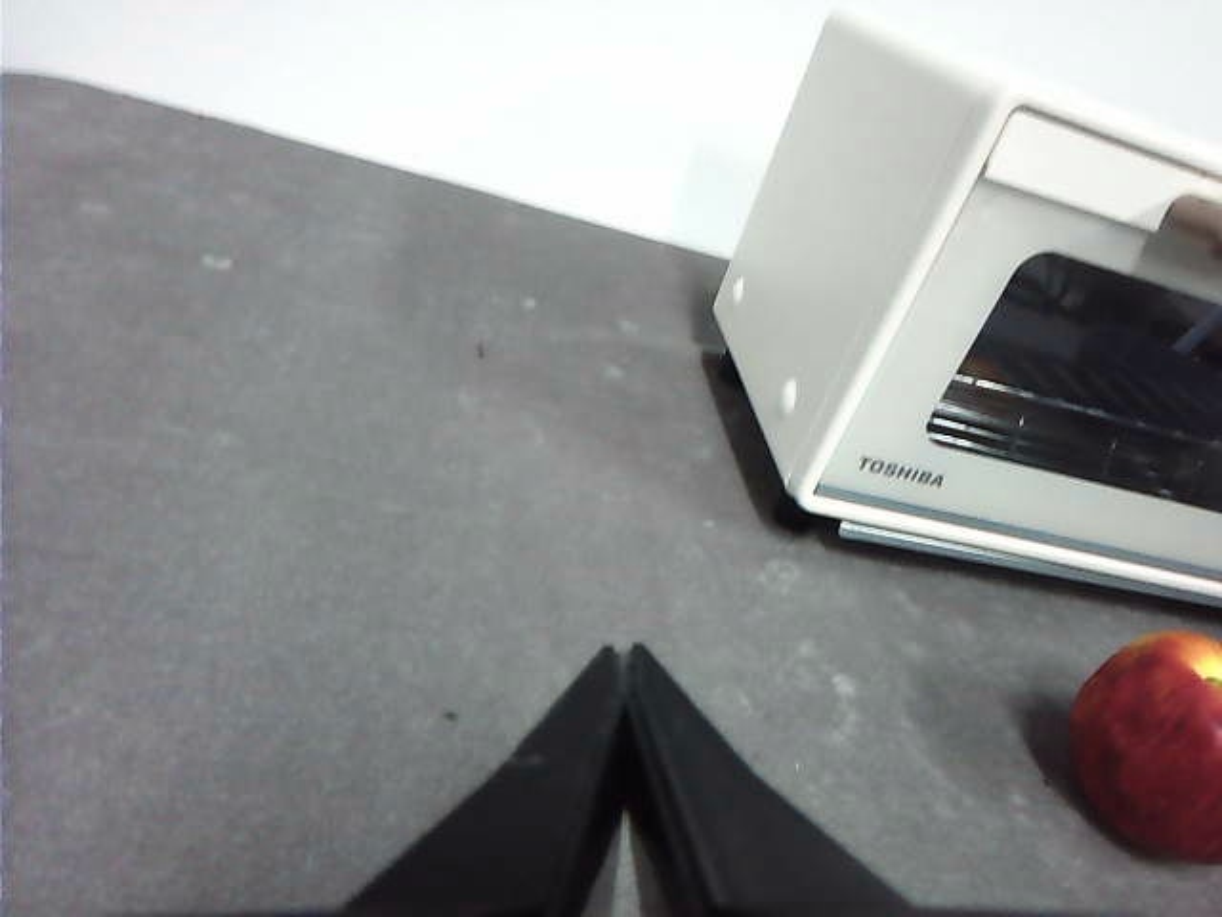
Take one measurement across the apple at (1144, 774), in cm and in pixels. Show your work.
Real span ≈ 7.4 cm
Edges: (1144, 637), (1144, 853)
Apparent span = 853 − 637 = 216 px
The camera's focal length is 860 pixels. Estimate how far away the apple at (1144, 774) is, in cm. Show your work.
Depth = focal length × real span / apparent span = 860 × 7.4 / 216 = 29.5 cm
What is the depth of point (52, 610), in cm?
25.2
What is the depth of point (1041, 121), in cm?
29.2
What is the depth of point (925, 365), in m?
0.345
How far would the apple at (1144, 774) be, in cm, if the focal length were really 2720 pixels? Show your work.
Depth = focal length × real span / apparent span = 2720 × 7.4 / 216 = 93.2 cm
